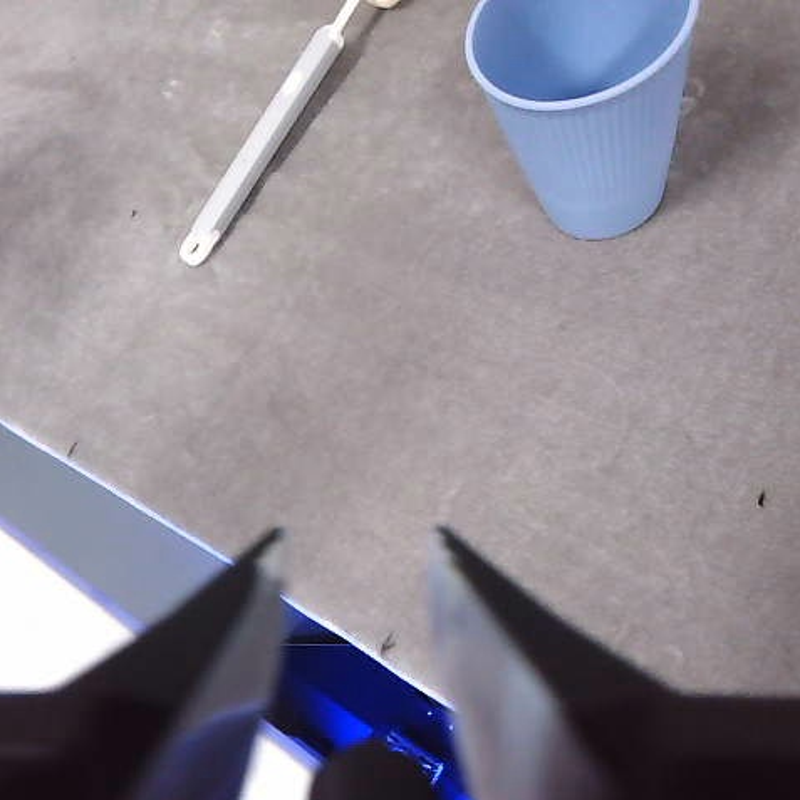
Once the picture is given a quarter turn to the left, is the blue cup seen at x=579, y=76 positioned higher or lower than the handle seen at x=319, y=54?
higher
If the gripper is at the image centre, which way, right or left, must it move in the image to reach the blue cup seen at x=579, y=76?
right
